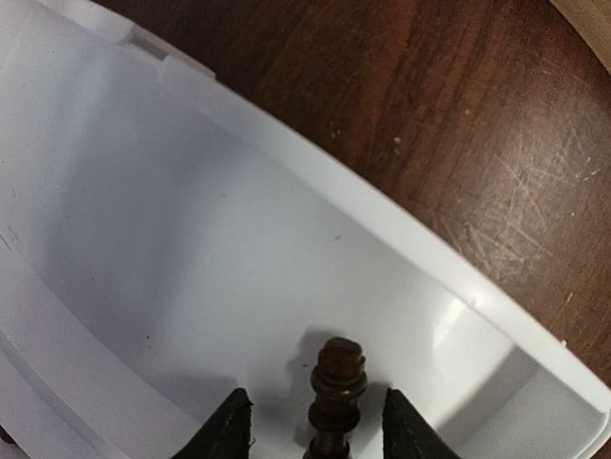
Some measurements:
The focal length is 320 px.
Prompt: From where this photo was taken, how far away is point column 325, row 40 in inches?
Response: Its depth is about 3.1 inches.

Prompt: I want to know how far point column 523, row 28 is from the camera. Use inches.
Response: 2.8 inches.

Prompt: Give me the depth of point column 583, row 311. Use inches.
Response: Somewhere near 3.3 inches.

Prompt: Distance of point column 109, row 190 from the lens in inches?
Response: About 3.6 inches from the camera.

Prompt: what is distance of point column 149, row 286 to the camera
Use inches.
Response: The camera is 3.8 inches from point column 149, row 286.

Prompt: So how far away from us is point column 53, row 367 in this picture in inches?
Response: It's 3.2 inches away.

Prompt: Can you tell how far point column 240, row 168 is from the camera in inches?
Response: Looks like 3.4 inches.

